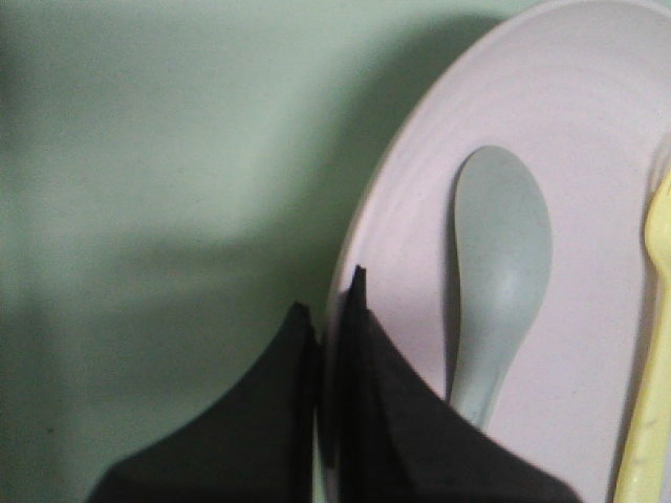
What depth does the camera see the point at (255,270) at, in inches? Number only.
5.9
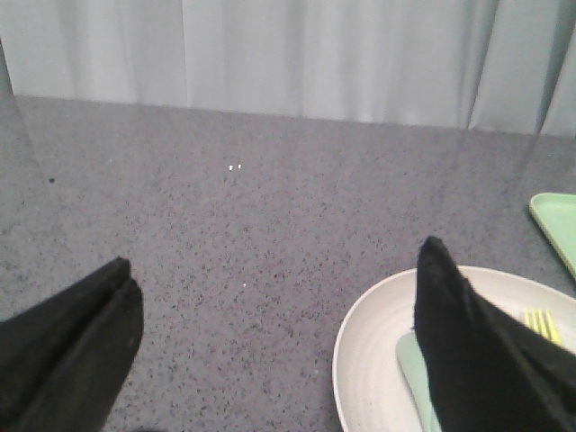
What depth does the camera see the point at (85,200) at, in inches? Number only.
18.7
